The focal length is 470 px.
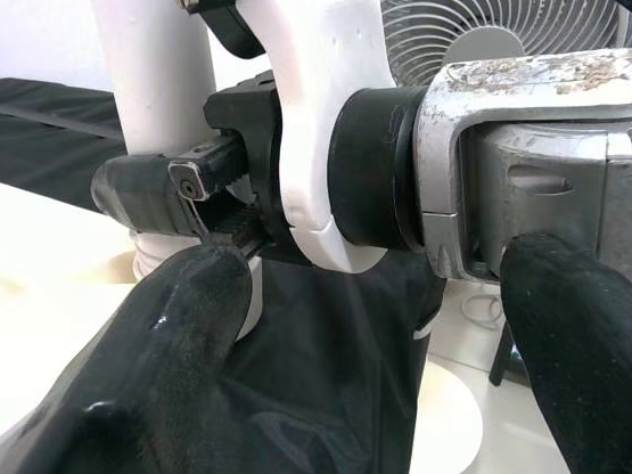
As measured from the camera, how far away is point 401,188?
0.354 feet

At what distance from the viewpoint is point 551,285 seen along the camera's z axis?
7.6 cm

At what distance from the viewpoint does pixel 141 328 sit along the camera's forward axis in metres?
0.065

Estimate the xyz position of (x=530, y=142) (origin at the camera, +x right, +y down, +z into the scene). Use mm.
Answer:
(44, -19, 93)

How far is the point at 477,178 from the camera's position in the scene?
104mm

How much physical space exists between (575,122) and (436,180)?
0.098 ft

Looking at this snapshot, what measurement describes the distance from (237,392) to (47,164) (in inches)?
12.16

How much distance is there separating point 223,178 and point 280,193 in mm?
15

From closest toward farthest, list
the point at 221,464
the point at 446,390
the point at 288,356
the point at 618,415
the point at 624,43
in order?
the point at 618,415 < the point at 221,464 < the point at 288,356 < the point at 624,43 < the point at 446,390

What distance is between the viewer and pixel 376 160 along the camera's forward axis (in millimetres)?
108

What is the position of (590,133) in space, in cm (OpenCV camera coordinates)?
(5.4, -2.0, 8.8)

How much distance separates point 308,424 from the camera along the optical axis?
17.1cm

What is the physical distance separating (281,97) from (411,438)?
0.455ft

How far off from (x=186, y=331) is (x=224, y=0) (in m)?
0.076

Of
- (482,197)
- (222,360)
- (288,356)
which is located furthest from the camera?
(288,356)

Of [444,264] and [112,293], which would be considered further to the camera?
[112,293]

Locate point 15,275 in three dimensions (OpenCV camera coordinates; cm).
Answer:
(-13.1, 1.7, 20.4)

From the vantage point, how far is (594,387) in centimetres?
6.3

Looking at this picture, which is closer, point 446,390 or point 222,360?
point 222,360

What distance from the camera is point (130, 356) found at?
61mm

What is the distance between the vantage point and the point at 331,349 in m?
0.202

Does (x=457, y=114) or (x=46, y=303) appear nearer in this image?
(x=457, y=114)
